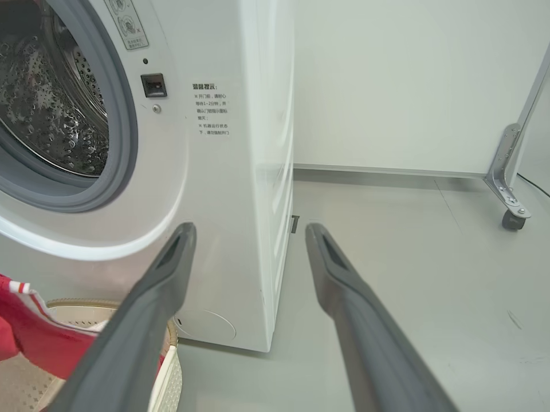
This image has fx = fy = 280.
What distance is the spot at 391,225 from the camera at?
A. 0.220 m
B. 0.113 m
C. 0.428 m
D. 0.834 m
D. 0.834 m
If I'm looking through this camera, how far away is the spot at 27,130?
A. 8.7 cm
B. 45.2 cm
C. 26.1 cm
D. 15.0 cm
B. 45.2 cm
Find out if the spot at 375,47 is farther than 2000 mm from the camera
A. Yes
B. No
B. No
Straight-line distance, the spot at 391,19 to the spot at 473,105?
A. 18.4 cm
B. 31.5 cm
B. 31.5 cm
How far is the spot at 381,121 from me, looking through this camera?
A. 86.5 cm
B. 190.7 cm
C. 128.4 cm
A. 86.5 cm
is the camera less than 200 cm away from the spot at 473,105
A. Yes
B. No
A. Yes
